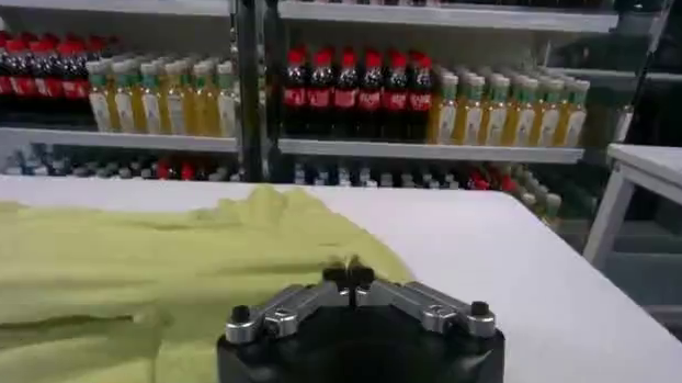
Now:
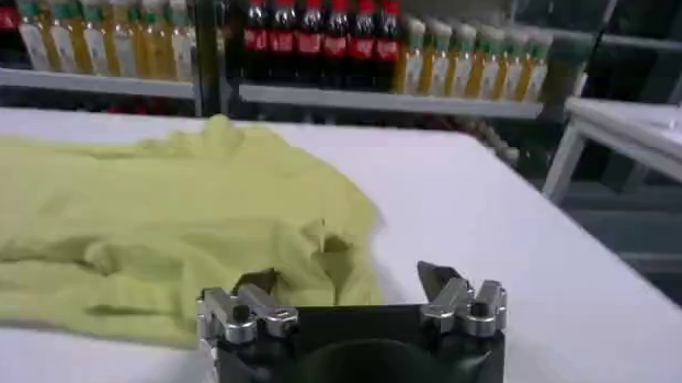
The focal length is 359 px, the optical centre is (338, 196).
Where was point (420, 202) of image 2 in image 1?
[462, 274]
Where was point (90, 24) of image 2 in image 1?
[148, 90]
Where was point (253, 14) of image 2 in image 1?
[293, 74]
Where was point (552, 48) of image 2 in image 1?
[589, 94]
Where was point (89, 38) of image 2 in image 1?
[146, 102]
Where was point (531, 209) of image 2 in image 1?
[579, 281]
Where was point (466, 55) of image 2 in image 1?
[500, 104]
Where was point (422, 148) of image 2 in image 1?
[461, 211]
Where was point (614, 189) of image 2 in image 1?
[671, 230]
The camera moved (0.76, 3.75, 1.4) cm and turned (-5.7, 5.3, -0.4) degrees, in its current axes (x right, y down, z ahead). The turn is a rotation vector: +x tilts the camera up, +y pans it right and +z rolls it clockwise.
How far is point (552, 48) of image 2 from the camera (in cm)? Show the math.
In image 1: (589, 94)
Lens distortion: small
With the camera's turn undone = (589, 94) rotated by (5.7, -5.3, 0.4) degrees = (550, 63)
Parallax in y = 63 - 48 = 15 px
Pixels from centre = 63 - 196 = -133 px
Depth = (focal length * move down - pixels from centre * move ahead) / parallax = (359 * 3.75 - (-133) * 1.4) / 15 = (1346.25 - (-186.2)) / 15 = 1532.45 / 15 = 102.2 cm
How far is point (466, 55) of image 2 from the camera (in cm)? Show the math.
In image 1: (500, 104)
Lens distortion: small
With the camera's turn undone = (500, 104) rotated by (5.7, -5.3, 0.4) degrees = (466, 70)
Parallax in y = 70 - 55 = 15 px
Pixels from centre = 70 - 196 = -126 px
Depth = (focal length * move down - pixels from centre * move ahead) / parallax = (359 * 3.75 - (-126) * 1.4) / 15 = (1346.25 - (-176.4)) / 15 = 1522.65 / 15 = 101.5 cm
